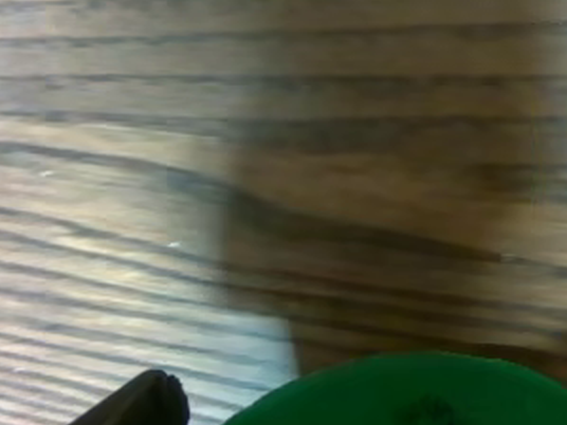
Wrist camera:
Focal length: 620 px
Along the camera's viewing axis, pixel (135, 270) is 12.1 cm out.
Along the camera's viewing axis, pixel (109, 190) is 11.6 cm out.
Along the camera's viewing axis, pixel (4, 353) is 13.9 cm out.
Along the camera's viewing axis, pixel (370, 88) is 9.4 cm out.
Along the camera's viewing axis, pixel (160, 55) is 10.3 cm out.
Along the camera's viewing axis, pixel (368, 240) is 10.3 cm out.
